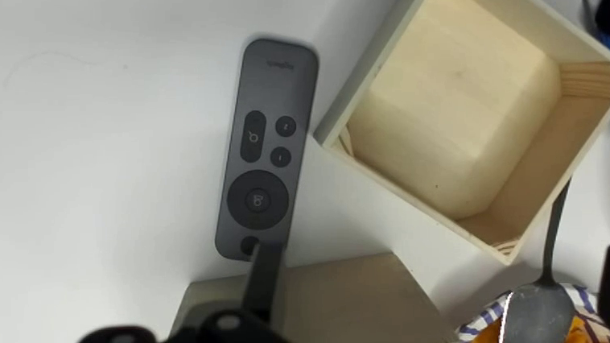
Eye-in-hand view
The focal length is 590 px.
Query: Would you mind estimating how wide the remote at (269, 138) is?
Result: Approx. 4.8 cm.
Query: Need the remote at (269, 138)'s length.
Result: Approx. 14.1 cm.
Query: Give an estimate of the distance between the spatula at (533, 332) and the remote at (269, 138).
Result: Approx. 20.9 cm.
